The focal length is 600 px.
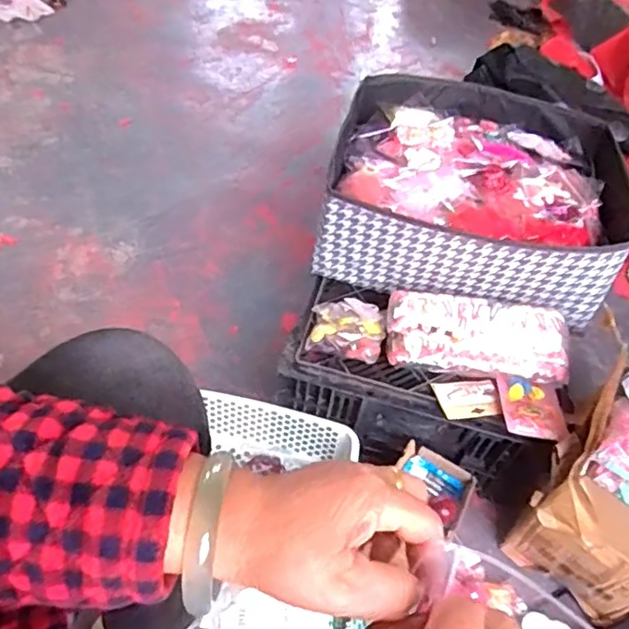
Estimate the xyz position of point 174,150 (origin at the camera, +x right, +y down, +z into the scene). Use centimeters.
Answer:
(-33.4, -39.1, 143.3)

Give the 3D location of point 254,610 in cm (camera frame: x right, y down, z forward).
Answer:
(-6.5, 32.0, 65.3)

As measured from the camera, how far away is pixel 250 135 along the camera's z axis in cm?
149.2

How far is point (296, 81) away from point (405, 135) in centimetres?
92.8

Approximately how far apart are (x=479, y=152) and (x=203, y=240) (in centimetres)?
59.1

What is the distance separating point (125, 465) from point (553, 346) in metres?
0.623

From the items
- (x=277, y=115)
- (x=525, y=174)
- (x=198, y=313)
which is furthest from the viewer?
(x=277, y=115)

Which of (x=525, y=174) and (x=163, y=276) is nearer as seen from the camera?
(x=525, y=174)

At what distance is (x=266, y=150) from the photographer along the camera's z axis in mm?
1461

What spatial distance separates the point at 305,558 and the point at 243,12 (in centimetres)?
200.2

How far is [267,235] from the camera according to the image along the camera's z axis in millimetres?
1249

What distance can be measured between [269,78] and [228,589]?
1.407 m

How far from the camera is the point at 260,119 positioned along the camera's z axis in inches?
60.76

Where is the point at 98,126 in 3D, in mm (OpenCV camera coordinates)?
(-517, -451, 1442)

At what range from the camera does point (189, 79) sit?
1614 millimetres

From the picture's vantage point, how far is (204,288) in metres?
1.156

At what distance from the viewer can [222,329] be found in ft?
3.632

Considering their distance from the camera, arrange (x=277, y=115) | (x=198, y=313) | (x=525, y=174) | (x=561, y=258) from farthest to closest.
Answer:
(x=277, y=115) > (x=198, y=313) > (x=525, y=174) > (x=561, y=258)

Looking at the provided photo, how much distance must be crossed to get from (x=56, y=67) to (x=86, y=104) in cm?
20.6

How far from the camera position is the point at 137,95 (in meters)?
1.548

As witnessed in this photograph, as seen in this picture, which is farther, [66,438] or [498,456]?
[498,456]

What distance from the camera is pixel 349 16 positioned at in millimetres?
1959

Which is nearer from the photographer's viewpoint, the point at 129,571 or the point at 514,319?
the point at 129,571
